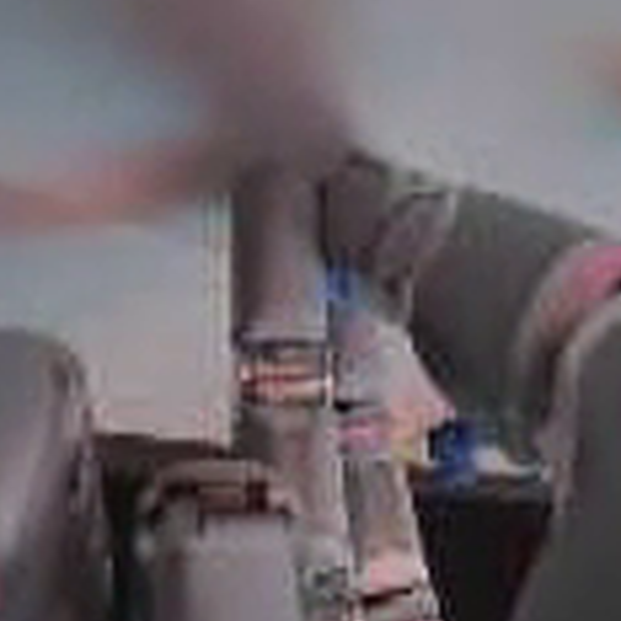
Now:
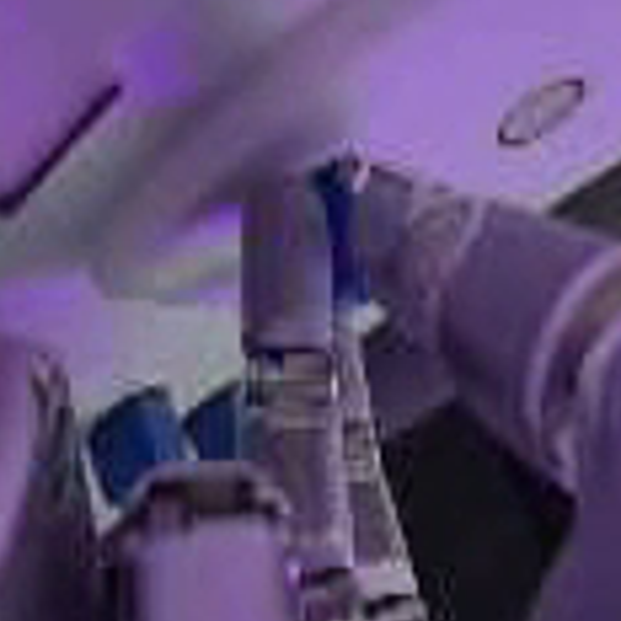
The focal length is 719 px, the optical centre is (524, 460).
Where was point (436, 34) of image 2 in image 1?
out of view
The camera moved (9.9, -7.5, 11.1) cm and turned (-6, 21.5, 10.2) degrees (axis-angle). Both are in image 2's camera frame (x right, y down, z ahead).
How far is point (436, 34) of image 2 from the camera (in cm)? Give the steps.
In image 1: out of view, so can't triangulate
Estimated depth ≈ 10.8 cm
